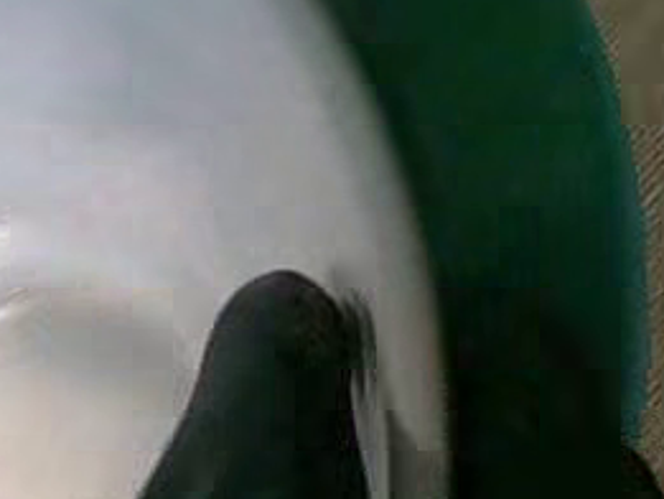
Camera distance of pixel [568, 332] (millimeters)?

80

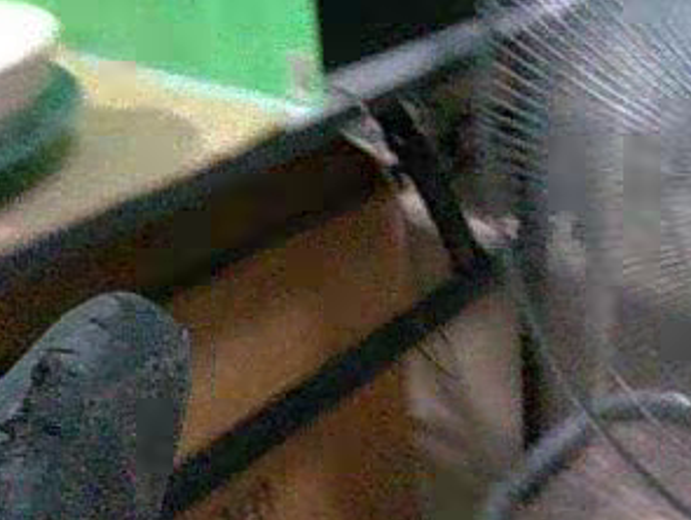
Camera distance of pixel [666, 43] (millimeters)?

371

